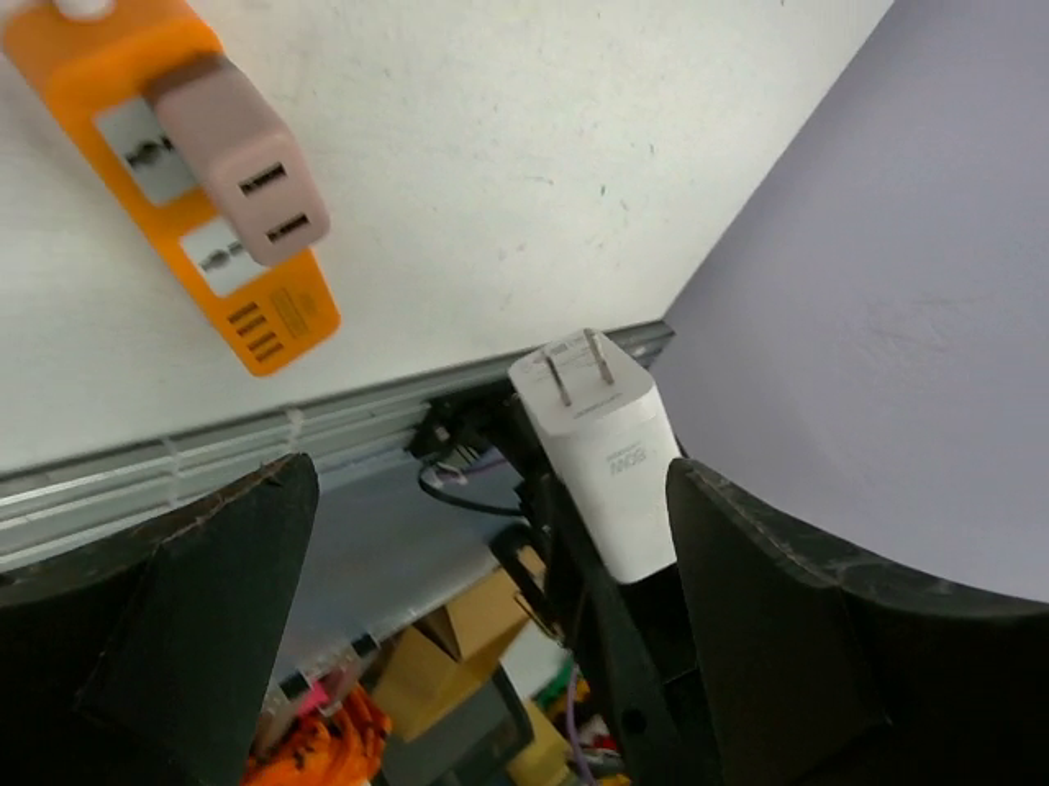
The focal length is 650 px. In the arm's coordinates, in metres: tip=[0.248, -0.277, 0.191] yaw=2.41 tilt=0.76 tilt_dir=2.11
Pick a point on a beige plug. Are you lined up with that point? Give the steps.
Beige plug: pixel (235, 143)
Where the gripper would land if it went straight down: (271, 239)
Gap right in the picture ~ 0.004 m
Gap up in the picture ~ 0.029 m
Picture right, in the arm's axes = (cos(yaw), sin(yaw)) = (cos(2.41), sin(2.41)) = (-0.744, 0.668)
Picture up, in the arm's axes = (-sin(yaw), cos(yaw)) = (-0.668, -0.744)
Move = gap right * picture right + gap up * picture up = 0.004 * (-0.744, 0.668) + 0.029 * (-0.668, -0.744) = (-0.022, -0.019) m
New position = tip + move = (0.248, -0.277) + (-0.022, -0.019) = (0.226, -0.296) m
Length of the move = sqrt((-0.022)**2 + (-0.019)**2) = 0.029 m
Lined up (within 0.02 m)? 0.029 >= 0.02, so no
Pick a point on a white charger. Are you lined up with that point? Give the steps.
White charger: pixel (592, 402)
Where the gripper would land if it went straight down: (271, 239)
Gap right in the picture ~ 0.034 m
Gap up in the picture ~ -0.007 m
Picture right, in the arm's axes = (cos(yaw), sin(yaw)) = (cos(2.41), sin(2.41)) = (-0.744, 0.668)
Picture up, in the arm's axes = (-sin(yaw), cos(yaw)) = (-0.668, -0.744)
Move = gap right * picture right + gap up * picture up = 0.034 * (-0.744, 0.668) + (-0.007) * (-0.668, -0.744) = (-0.021, 0.028) m
New position = tip + move = (0.248, -0.277) + (-0.021, 0.028) = (0.227, -0.249) m
Length of the move = sqrt((-0.021)**2 + 0.028**2) = 0.035 m
Lined up (within 0.02 m)? 0.035 >= 0.02, so no
